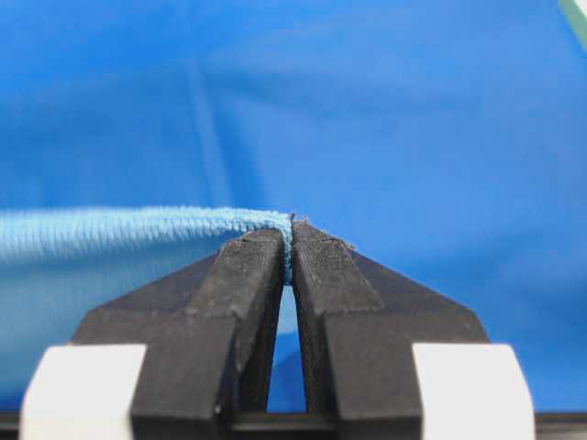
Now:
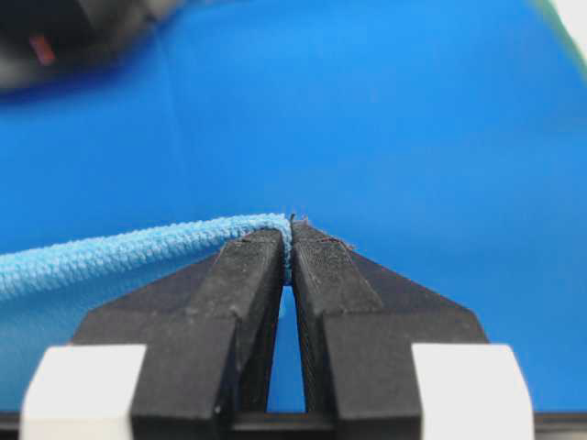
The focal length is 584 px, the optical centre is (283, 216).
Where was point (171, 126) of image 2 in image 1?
[185, 19]
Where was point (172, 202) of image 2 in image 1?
[188, 80]
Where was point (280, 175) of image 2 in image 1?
[277, 58]
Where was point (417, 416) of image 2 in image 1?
on the gripper
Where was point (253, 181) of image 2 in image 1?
[255, 63]
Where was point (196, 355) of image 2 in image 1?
on the gripper
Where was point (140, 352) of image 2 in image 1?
on the gripper
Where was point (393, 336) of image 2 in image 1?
on the gripper
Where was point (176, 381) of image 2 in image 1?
on the gripper
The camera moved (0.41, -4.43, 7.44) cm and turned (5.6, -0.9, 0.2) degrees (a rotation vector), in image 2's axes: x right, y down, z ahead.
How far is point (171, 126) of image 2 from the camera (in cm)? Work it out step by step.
Same point in image 1: (185, 19)
Lens distortion: small
Corrected for the turn = (185, 19) rotated by (-5.6, 0.9, -0.2) degrees = (196, 81)
Shift in y = 81 - 126 = -45 px
Pixels from centre = 81 - 216 = -135 px
Depth = (focal length * move down - pixels from centre * move ahead) / shift = (584 * (-4.43) - (-135) * 7.44) / (-45) = (-2587.12 - (-1004.4)) / (-45) = -1582.72 / (-45) = 35.2 cm
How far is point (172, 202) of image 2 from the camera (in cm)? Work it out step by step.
Same point in image 1: (188, 80)
Lens distortion: small
Corrected for the turn = (188, 80) rotated by (-5.6, 0.9, -0.2) degrees = (199, 140)
Shift in y = 140 - 202 = -62 px
Pixels from centre = 140 - 216 = -76 px
Depth = (focal length * move down - pixels from centre * move ahead) / shift = (584 * (-4.43) - (-76) * 7.44) / (-62) = (-2587.12 - (-565.44)) / (-62) = -2021.68 / (-62) = 32.6 cm
